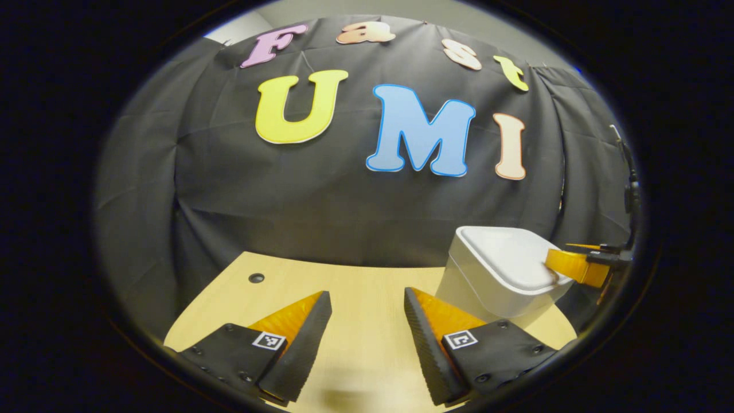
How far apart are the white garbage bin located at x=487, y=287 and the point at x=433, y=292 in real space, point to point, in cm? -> 40.2 cm.
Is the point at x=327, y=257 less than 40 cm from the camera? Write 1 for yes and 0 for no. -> 0
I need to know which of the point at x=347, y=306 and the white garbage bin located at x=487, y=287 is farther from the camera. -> The point at x=347, y=306.
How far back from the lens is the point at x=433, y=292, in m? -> 0.524 m.
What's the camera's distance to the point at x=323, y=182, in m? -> 0.565 m.
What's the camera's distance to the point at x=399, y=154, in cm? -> 55.0 cm.
